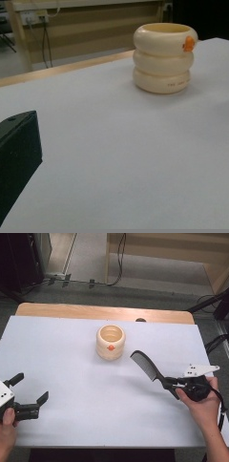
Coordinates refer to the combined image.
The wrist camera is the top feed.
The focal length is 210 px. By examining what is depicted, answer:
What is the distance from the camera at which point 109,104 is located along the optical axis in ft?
1.097

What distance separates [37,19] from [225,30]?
48.96 inches

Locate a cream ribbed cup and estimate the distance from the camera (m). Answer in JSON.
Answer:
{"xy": [164, 57], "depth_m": 0.317}

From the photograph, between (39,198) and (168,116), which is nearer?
(39,198)

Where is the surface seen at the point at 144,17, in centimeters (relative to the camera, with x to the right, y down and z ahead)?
(26.2, -84.1, 178.5)

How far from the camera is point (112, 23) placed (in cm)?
167.4

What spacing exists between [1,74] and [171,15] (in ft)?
6.070

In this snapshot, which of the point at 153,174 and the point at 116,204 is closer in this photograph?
the point at 116,204

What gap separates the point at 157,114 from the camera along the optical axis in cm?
30.6

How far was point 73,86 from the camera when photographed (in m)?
0.393

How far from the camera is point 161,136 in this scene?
265mm

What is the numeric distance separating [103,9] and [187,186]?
1.653 m

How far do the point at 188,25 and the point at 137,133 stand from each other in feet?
4.798

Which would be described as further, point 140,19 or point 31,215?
point 140,19

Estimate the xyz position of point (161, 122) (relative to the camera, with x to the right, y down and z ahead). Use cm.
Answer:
(6.6, 1.1, 28.9)

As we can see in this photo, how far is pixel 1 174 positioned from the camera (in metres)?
0.065

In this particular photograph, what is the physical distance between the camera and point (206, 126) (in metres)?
0.279

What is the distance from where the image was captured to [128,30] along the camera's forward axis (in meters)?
1.774
